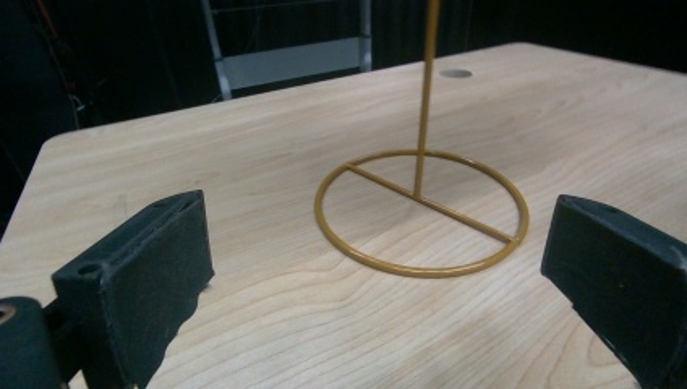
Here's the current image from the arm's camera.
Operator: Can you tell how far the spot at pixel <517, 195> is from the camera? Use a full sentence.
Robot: In camera coordinates, the spot at pixel <517, 195> has a depth of 10.7 inches.
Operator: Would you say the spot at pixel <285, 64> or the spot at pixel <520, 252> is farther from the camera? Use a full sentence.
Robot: Between the spot at pixel <285, 64> and the spot at pixel <520, 252>, the more distant from the lens is the spot at pixel <285, 64>.
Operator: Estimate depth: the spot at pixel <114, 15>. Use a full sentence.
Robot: The estimated depth of the spot at pixel <114, 15> from the camera is 54.0 inches.
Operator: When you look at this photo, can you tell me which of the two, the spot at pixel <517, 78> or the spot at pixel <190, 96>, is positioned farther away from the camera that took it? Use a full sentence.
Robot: Of the spot at pixel <517, 78> and the spot at pixel <190, 96>, the one with the larger depth is the spot at pixel <190, 96>.
